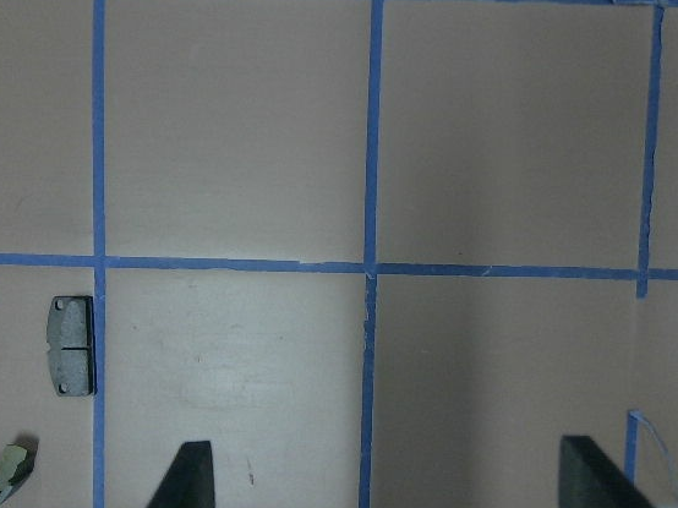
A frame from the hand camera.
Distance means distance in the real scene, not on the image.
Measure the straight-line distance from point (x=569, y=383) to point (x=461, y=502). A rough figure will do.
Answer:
0.15 metres or so.
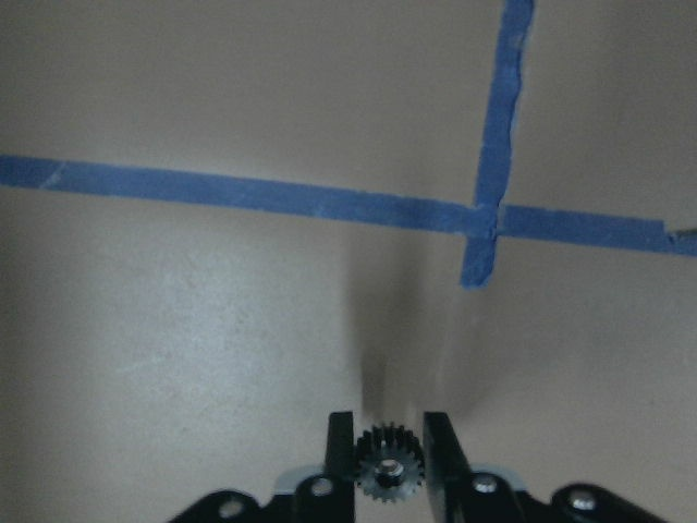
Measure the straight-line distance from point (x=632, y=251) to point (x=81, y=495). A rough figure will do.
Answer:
0.21 metres or so.
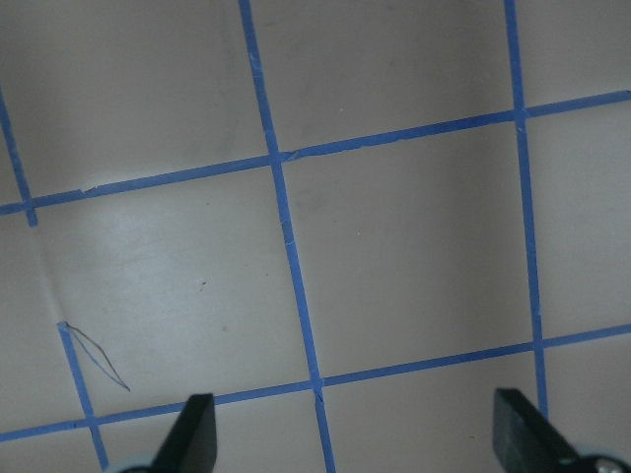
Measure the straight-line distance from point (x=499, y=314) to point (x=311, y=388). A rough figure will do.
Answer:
0.21 metres or so.
